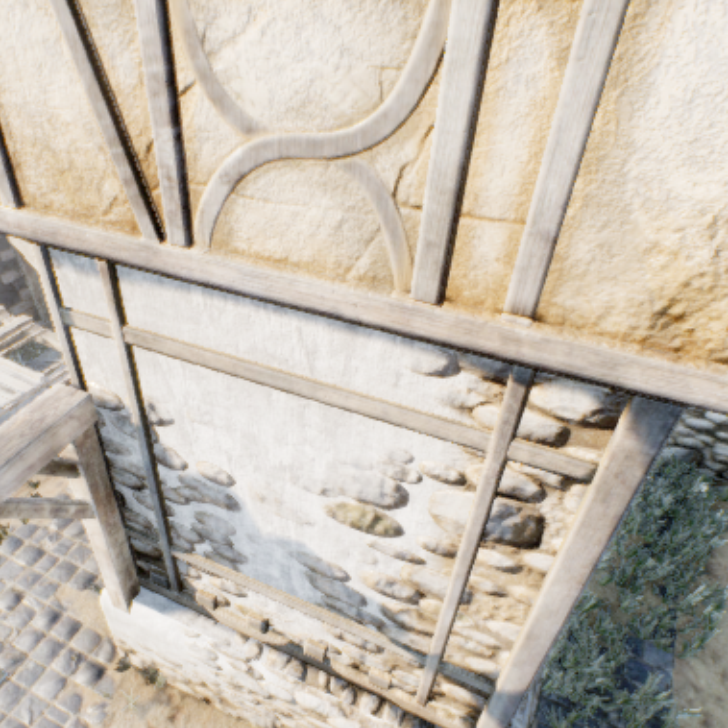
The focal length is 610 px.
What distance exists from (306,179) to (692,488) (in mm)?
6867

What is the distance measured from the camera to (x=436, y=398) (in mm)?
2658

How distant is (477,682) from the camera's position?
11.6ft

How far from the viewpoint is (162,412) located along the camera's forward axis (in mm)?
3399

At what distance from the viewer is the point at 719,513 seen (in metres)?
7.01

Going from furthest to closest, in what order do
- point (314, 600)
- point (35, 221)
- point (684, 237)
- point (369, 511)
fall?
point (314, 600) → point (369, 511) → point (35, 221) → point (684, 237)

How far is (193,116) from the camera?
7.20 feet

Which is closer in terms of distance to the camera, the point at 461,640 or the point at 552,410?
the point at 552,410

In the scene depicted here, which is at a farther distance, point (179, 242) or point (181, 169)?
point (179, 242)

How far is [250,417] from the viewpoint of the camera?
10.3 ft

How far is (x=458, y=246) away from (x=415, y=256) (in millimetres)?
133

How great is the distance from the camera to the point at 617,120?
1.78 meters

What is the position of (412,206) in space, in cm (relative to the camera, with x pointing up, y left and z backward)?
(48, -13, -208)

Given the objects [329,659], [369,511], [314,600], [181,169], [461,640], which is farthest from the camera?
[329,659]

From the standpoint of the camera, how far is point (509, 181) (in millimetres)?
1941

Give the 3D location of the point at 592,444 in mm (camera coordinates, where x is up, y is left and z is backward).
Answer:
(-333, -865, -2499)

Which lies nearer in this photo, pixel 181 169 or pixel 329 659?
pixel 181 169

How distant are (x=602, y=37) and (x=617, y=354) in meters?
0.84

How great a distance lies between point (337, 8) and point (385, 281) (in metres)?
0.79

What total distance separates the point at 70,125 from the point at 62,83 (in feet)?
0.47

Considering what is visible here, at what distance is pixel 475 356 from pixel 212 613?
10.2 feet

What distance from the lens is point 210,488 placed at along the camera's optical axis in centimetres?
361

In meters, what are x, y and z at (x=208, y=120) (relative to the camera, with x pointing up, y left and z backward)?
(0.81, 0.54, -2.18)
